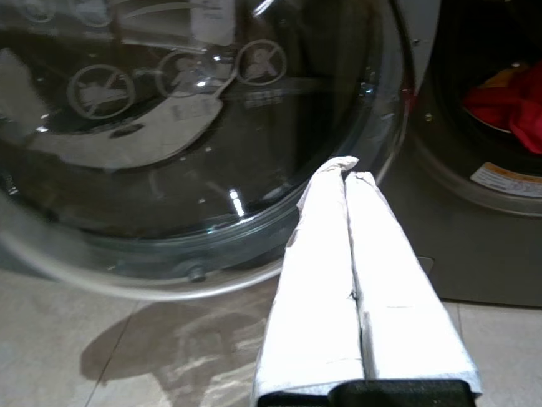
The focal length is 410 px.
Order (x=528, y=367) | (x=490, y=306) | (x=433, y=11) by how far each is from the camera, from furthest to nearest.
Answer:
(x=490, y=306) > (x=528, y=367) > (x=433, y=11)

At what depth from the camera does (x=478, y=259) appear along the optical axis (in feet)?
2.48

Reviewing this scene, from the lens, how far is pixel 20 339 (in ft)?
2.81

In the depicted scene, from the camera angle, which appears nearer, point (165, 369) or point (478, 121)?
point (478, 121)

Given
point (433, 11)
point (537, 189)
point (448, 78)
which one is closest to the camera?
point (433, 11)

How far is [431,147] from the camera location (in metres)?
0.61

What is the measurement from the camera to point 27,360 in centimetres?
82.5

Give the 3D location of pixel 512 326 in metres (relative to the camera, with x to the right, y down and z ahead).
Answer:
(0.514, 0.263, 0.828)

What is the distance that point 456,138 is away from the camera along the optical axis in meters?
0.61

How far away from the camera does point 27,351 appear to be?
0.84m

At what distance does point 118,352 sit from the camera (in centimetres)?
82.9

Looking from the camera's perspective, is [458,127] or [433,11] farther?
[458,127]

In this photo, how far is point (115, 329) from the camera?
0.86 meters

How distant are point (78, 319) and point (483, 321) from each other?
852 millimetres

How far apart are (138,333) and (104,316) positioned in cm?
8.9

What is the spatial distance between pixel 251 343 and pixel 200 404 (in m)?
0.14

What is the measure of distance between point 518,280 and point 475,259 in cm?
11.9

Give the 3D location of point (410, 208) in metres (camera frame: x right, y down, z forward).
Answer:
(0.242, 0.008, 0.692)

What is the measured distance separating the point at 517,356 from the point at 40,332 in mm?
968

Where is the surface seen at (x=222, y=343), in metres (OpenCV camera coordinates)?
(-0.096, 0.280, 0.831)

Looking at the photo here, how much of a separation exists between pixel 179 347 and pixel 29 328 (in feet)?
1.03

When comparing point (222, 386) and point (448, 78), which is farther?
point (222, 386)

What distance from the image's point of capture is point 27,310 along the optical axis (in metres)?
0.90
